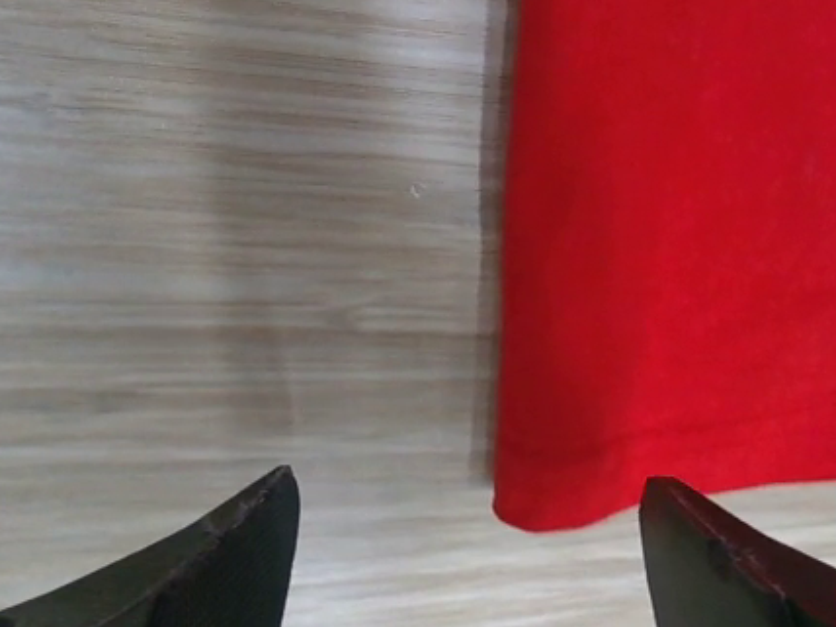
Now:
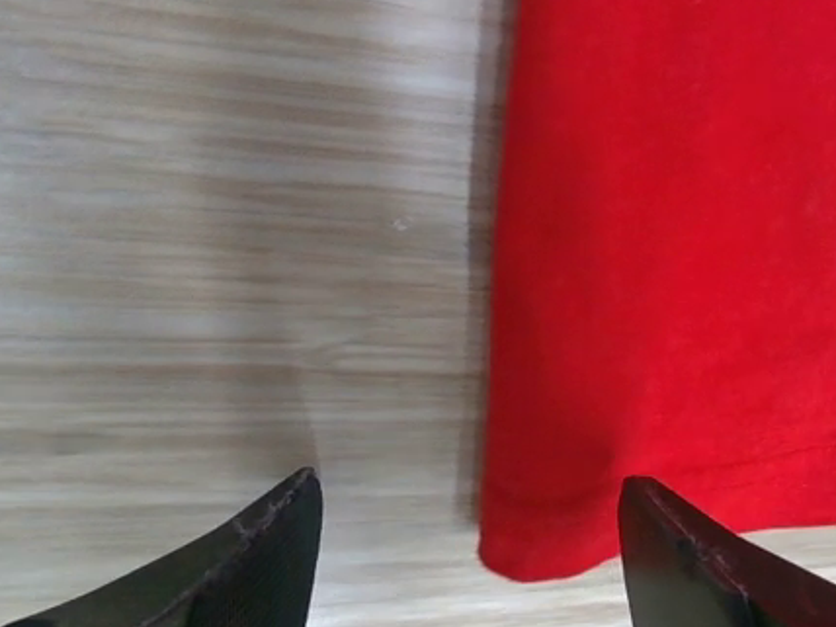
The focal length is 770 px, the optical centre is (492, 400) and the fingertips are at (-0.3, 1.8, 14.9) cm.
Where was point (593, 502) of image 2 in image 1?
[604, 456]
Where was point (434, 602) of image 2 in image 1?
[452, 556]
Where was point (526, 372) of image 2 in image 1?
[536, 332]
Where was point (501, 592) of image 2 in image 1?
[516, 546]
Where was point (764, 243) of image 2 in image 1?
[764, 205]
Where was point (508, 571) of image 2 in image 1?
[523, 524]
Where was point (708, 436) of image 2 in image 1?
[711, 394]
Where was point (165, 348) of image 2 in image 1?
[197, 311]
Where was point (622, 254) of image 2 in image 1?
[625, 218]
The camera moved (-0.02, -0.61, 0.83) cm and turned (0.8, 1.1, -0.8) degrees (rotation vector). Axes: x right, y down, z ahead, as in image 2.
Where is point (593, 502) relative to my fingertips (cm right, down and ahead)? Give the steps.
Same point in image 1: (604, 456)
Lens distortion: small
Corrected for the turn = (604, 456) rotated by (-0.8, -1.1, 0.8) degrees = (588, 468)
Shift in y = 468 - 502 = -34 px
Pixels from centre = 468 - 400 = 68 px
Depth = (focal length * move down - pixels from centre * move ahead) / shift = (770 * (-0.61) - 68 * 0.83) / (-34) = (-469.7 - 56.44) / (-34) = -526.14 / (-34) = 15.5 cm
Right of the camera = (x - centre x) * depth / focal length = (593 - 492) * 15.5 / 770 = 2.0 cm
Down from the camera = (y - centre y) * depth / focal length = (502 - 400) * 15.5 / 770 = 2.1 cm
From the fingertips = (right, down, depth) - fingertips = (2.0, 2.1, 15.5) - (-0.3, 1.8, 14.9) = (2.3, 0.3, 0.6) cm
Between the fingers? maybe
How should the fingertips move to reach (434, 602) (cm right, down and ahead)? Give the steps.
Same point in image 1: (452, 556)
Lens distortion: small
Corrected for the turn = (452, 556) rotated by (-0.8, -1.1, 0.8) degrees = (435, 567)
Shift in y = 567 - 602 = -35 px
Pixels from centre = 567 - 400 = 167 px
Depth = (focal length * move down - pixels from centre * move ahead) / shift = (770 * (-0.61) - 167 * 0.83) / (-35) = (-469.7 - 138.61) / (-35) = -608.31 / (-35) = 17.4 cm
Right of the camera = (x - centre x) * depth / focal length = (434 - 492) * 17.4 / 770 = -1.3 cm
Down from the camera = (y - centre y) * depth / focal length = (602 - 400) * 17.4 / 770 = 4.6 cm
From the fingertips = (right, down, depth) - fingertips = (-1.3, 4.6, 17.4) - (-0.3, 1.8, 14.9) = (-1.0, 2.8, 2.5) cm
Between the fingers? no
